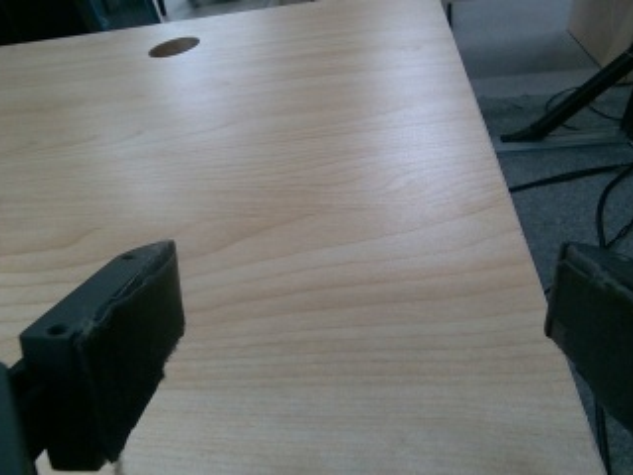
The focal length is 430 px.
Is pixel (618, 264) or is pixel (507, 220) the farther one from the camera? pixel (507, 220)
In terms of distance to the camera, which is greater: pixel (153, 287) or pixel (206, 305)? pixel (206, 305)
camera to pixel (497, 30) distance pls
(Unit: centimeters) 195.9cm
